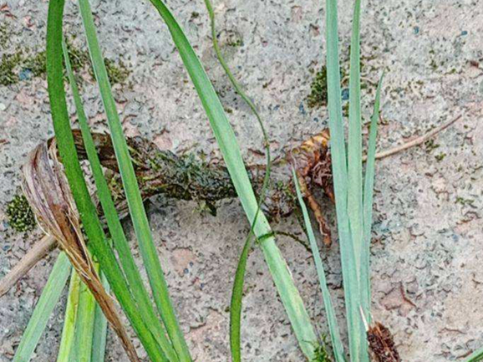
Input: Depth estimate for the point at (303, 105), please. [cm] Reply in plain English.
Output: The point at (303, 105) has a depth from the camera of 39.6cm.
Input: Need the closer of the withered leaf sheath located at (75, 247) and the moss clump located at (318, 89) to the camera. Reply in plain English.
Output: Between the moss clump located at (318, 89) and the withered leaf sheath located at (75, 247), the nearer to the camera turns out to be the withered leaf sheath.
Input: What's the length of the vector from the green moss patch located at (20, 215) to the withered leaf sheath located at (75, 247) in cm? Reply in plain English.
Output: The distance separating the green moss patch located at (20, 215) and the withered leaf sheath located at (75, 247) is roughly 6.9cm.
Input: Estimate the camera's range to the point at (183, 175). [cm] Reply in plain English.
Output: The point at (183, 175) appears at a camera distance of 37.4cm.
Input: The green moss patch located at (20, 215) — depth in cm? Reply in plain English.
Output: The green moss patch located at (20, 215) is at a depth of 39.2cm.
